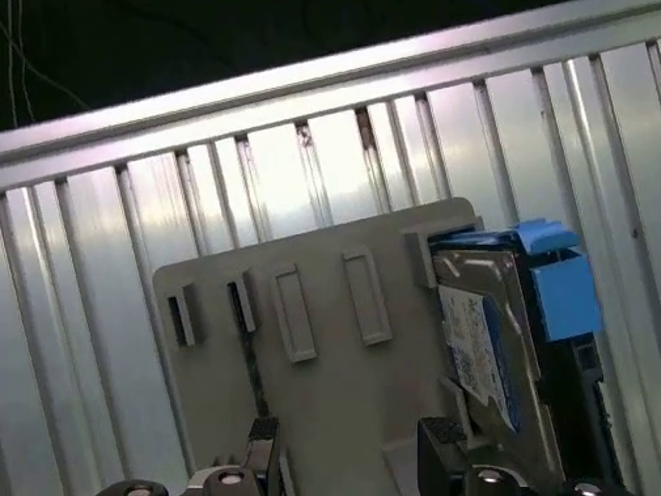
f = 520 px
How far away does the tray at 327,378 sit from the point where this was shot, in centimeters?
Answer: The tray at 327,378 sits about 32.6 cm away.
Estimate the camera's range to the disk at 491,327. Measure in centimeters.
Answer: The depth is 22.1 cm.
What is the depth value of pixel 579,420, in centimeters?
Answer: The depth is 18.4 cm.
